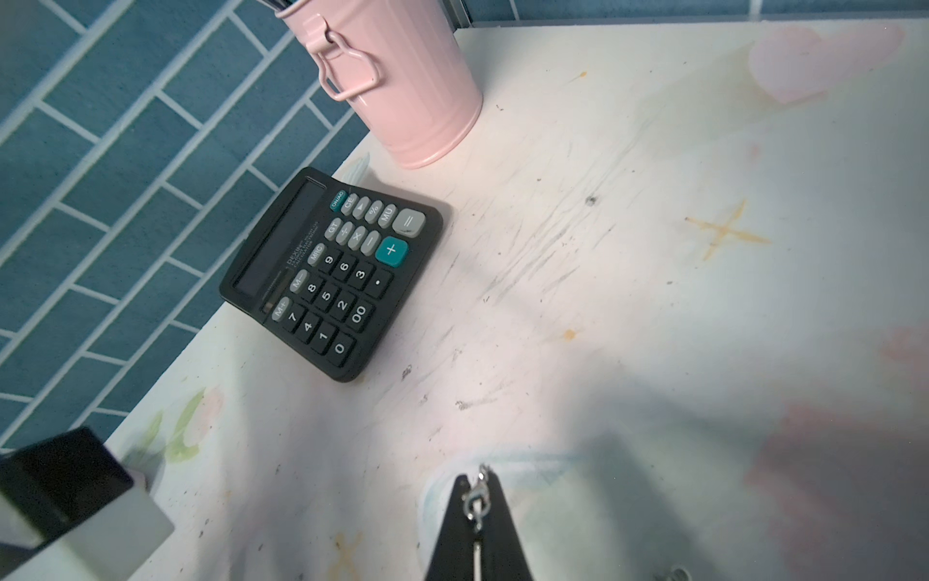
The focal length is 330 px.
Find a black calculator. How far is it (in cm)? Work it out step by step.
Position in the image: (337, 249)
Edges: (283, 340), (372, 190)
Apparent span = sqrt((372 - 283)^2 + (340 - 190)^2) = 174 px
True span: about 11.6 cm
Distance from the camera = focal length * true span / apparent span = 330 * 11.6 / 174 = 22.0 cm
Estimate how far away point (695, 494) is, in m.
0.108
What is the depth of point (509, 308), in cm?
17.2
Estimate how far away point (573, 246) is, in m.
0.171
